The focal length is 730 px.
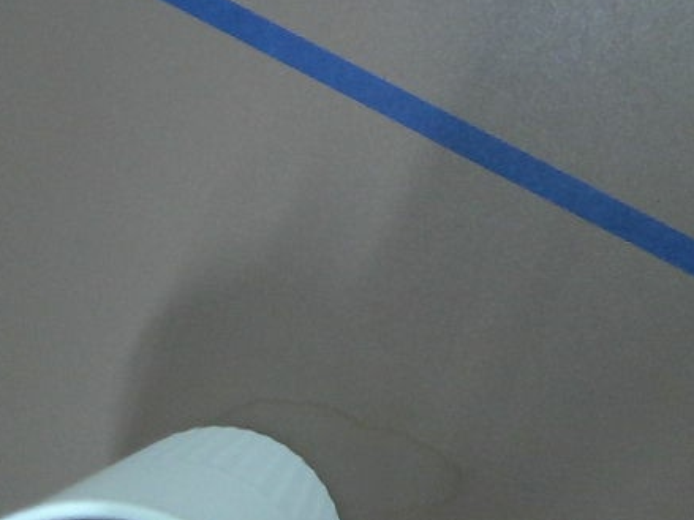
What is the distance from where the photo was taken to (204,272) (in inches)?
9.04

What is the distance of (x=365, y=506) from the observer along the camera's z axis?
0.734 feet

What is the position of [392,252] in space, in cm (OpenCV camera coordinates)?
(1.4, -0.2, 22.6)

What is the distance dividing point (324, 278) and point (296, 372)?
0.098 feet

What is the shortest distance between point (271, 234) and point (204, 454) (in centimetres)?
7.2

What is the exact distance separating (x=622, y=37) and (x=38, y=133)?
0.186m

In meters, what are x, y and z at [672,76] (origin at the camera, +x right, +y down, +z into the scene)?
(0.101, -0.057, 0.221)

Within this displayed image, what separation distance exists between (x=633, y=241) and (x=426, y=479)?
0.096m

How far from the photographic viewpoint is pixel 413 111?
0.227 meters

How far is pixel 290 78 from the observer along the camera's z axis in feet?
0.754

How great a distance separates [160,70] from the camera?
0.233 metres

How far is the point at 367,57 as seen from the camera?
228 mm

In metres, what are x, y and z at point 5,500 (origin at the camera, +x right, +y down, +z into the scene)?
(-0.105, 0.074, 0.231)

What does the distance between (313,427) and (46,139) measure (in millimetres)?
124

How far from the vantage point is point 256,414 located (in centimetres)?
22.7

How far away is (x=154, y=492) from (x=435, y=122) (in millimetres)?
135

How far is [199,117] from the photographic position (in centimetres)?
23.1

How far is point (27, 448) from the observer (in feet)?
0.759
